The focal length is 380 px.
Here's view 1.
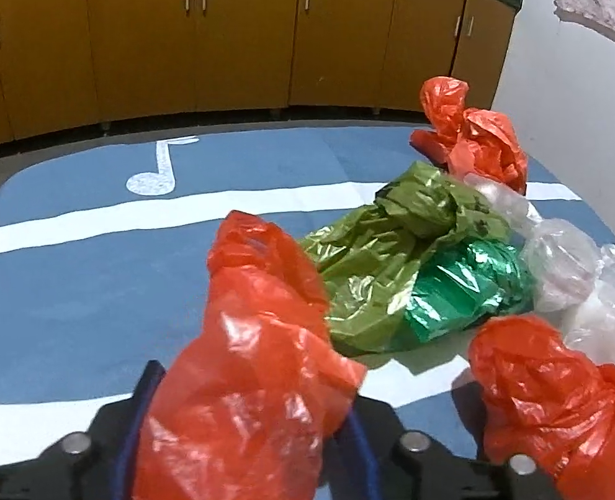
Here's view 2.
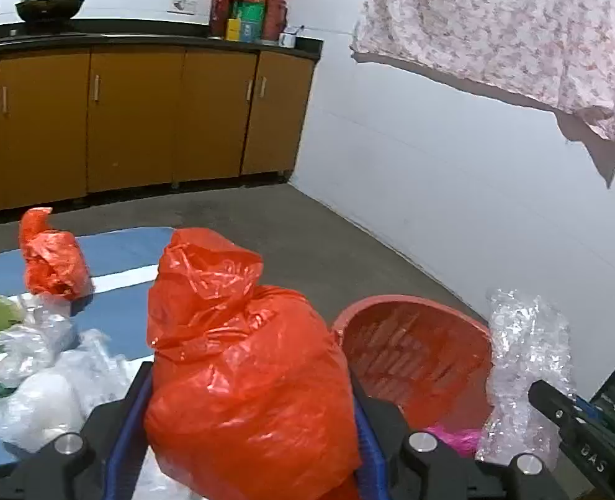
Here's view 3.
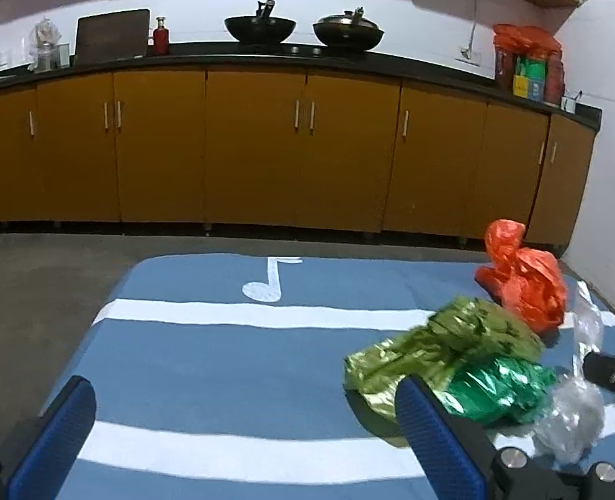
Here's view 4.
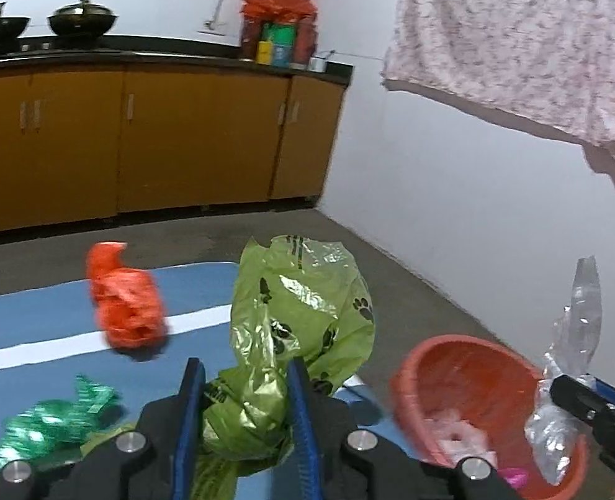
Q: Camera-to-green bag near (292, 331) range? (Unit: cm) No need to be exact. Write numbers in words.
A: Thirteen centimetres.
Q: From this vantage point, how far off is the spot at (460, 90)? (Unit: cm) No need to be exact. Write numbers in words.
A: One hundred forty-five centimetres.
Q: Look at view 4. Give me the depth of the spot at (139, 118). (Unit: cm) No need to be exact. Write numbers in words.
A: One hundred forty centimetres.
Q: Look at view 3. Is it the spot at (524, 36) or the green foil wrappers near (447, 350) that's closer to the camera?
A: The green foil wrappers near (447, 350).
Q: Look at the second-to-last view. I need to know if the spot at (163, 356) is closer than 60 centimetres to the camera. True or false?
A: True.
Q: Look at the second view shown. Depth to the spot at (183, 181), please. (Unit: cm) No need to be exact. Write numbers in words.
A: One hundred ninety-two centimetres.
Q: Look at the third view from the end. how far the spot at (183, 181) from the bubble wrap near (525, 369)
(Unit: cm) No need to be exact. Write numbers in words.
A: One hundred ninety-three centimetres.
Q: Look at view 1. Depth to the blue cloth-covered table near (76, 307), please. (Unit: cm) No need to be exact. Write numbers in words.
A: Sixteen centimetres.
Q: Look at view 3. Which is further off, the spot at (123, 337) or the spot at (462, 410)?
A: The spot at (123, 337).
